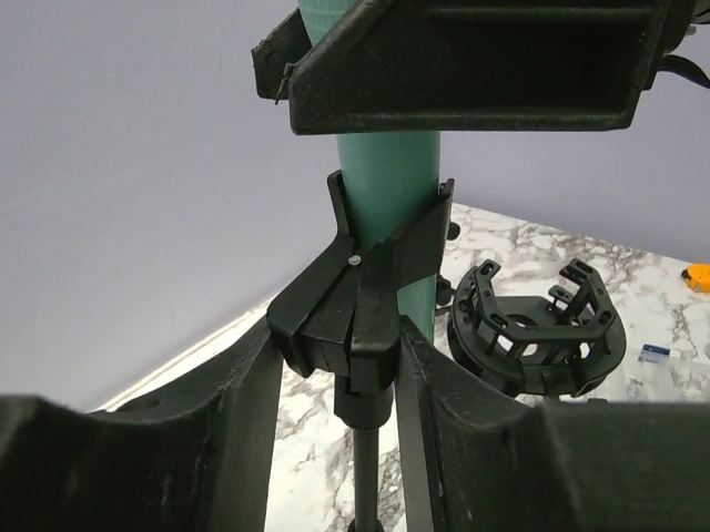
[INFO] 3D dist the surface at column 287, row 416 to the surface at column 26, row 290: 27.8 centimetres
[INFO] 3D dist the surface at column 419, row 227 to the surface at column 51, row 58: 38.2 centimetres
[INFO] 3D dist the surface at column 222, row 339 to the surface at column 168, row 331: 7.2 centimetres
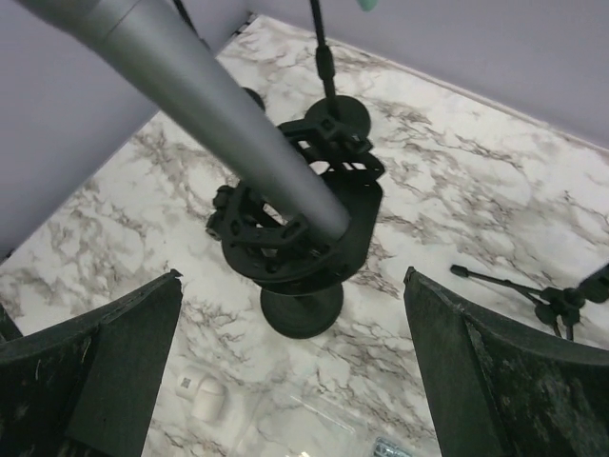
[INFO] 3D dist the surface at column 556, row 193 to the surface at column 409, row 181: 19.0 centimetres
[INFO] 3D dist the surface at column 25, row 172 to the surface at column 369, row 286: 58.6 centimetres
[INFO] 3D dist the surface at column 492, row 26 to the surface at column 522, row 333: 53.2 centimetres
